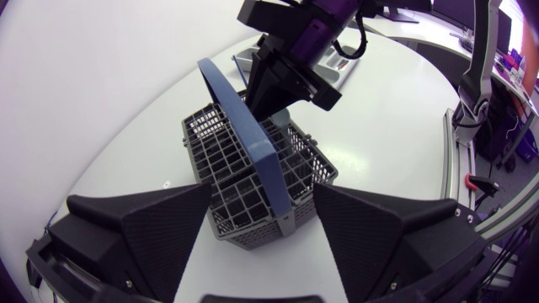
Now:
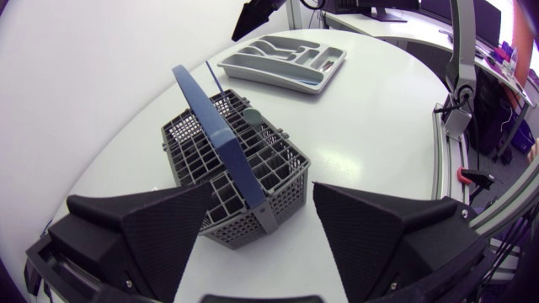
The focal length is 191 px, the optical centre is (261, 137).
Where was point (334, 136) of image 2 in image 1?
[349, 138]
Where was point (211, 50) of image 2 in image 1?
[224, 42]
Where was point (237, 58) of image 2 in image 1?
[252, 52]
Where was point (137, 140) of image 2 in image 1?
[147, 133]
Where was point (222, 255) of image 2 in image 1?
[236, 255]
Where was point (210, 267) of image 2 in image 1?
[223, 266]
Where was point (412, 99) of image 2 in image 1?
[424, 103]
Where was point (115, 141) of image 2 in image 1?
[124, 134]
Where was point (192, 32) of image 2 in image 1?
[204, 25]
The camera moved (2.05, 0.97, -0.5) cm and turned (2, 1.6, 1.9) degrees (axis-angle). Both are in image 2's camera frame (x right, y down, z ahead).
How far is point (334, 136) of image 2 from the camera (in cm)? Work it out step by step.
In image 1: (349, 138)
Lens distortion: too large to triangulate
Depth by eye ≈ 37.2 cm
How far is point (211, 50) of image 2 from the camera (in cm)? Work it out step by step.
In image 1: (224, 42)
Lens distortion: too large to triangulate
Depth by eye ≈ 81.6 cm
